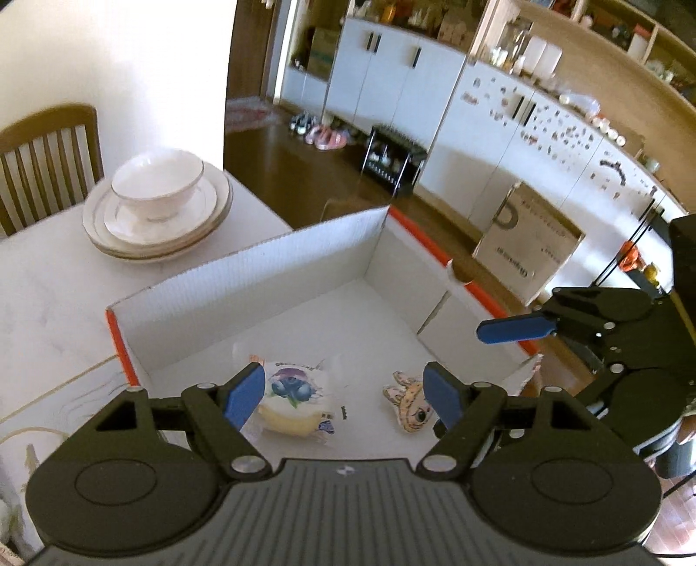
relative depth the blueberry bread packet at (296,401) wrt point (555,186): -1102 mm
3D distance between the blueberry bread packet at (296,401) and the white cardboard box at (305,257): 129 mm
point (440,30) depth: 1483 mm
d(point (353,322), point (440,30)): 2083 mm
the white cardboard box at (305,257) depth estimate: 298 mm
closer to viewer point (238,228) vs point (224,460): Point (224,460)
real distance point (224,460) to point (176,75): 1193 mm
